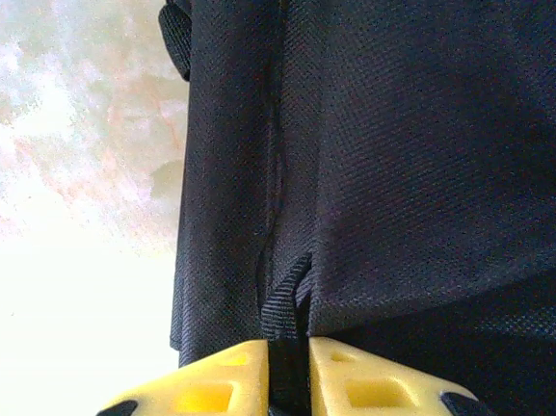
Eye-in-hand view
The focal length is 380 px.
is the surface at (90, 297) behind the surface at (421, 380) depth-wise
A. Yes B. No
A
Where along the depth axis is the surface at (417, 264), counting from the camera?
A. 5 cm B. 10 cm
B
Estimate the camera's range to the surface at (201, 285).
A. 6 cm B. 23 cm C. 12 cm D. 47 cm
C
